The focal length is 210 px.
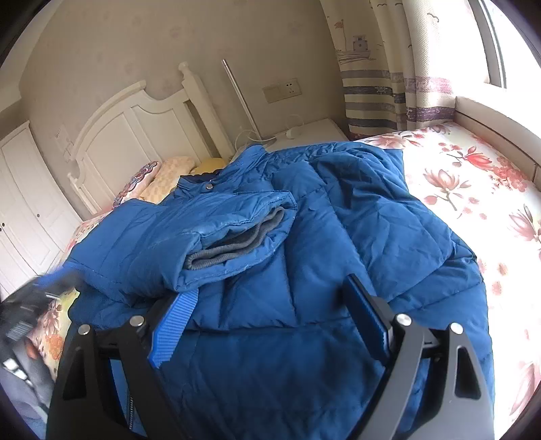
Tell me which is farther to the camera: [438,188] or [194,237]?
[438,188]

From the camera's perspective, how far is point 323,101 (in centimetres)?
86.9

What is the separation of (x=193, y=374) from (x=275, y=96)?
3.445 feet

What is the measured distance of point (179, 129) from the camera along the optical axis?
97.6 cm

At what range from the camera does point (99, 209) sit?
4.600ft

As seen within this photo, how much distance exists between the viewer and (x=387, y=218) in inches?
5.35

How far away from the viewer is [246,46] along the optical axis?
707 millimetres

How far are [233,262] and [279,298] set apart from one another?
39 mm

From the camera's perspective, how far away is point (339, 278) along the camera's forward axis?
0.404 feet

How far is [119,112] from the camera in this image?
0.88m

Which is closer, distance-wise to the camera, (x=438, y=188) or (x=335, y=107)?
(x=438, y=188)

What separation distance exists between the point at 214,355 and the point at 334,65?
3.553 ft

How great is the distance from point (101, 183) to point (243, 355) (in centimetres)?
176.6

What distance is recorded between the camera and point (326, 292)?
0.12 m

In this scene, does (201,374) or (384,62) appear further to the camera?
(384,62)

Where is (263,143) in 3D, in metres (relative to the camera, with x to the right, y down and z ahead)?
(-0.030, -0.370, 0.926)

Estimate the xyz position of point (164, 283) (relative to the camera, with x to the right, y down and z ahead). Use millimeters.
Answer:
(-58, 33, 101)
